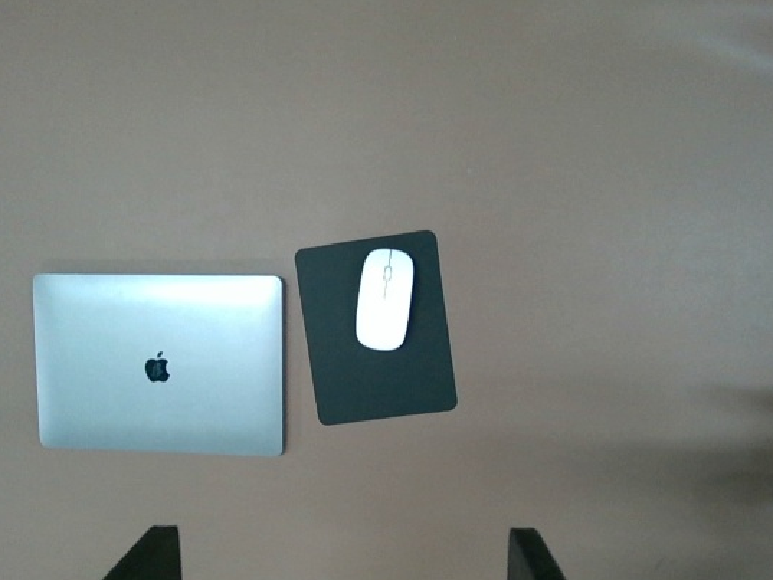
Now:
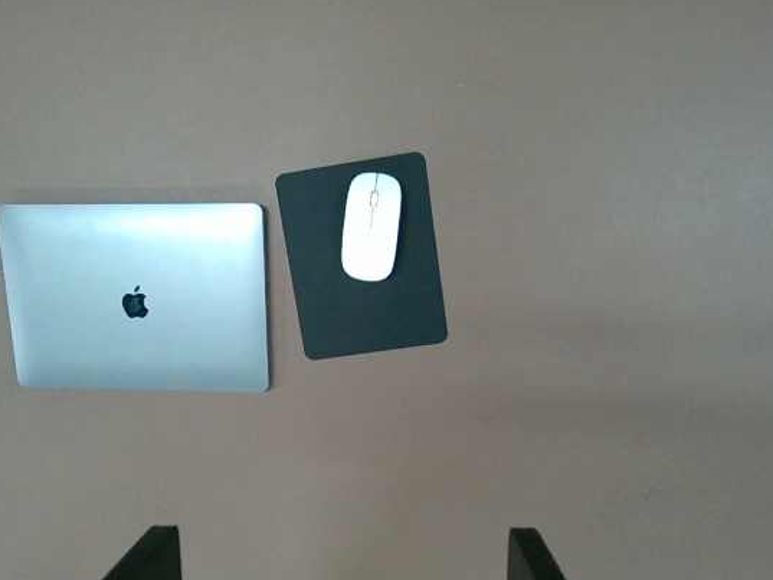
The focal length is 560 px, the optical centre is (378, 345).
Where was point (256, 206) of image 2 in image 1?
[276, 278]
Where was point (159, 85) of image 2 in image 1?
[189, 168]
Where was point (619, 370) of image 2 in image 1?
[625, 439]
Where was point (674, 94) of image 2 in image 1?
[668, 179]
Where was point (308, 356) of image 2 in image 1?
[322, 421]
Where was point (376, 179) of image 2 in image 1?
[389, 255]
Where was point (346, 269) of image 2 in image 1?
[360, 339]
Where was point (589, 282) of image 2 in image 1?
[593, 353]
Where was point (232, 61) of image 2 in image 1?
[258, 147]
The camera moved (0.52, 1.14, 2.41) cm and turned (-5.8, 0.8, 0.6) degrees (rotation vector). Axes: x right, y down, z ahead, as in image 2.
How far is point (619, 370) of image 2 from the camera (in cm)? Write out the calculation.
Same point in image 1: (625, 439)
Lens distortion: small
Without the rotation = (625, 439) rotated by (5.8, -0.8, -0.6) degrees = (614, 379)
Disparity in y = 379 - 370 = 9 px, too small to triangulate
Depth by eye ≈ 62.2 cm
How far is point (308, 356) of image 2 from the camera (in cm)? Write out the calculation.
Same point in image 1: (322, 421)
Lens distortion: small
Without the rotation = (322, 421) rotated by (5.8, -0.8, -0.6) degrees = (315, 365)
Disparity in y = 365 - 356 = 9 px, too small to triangulate
Depth by eye ≈ 63.8 cm
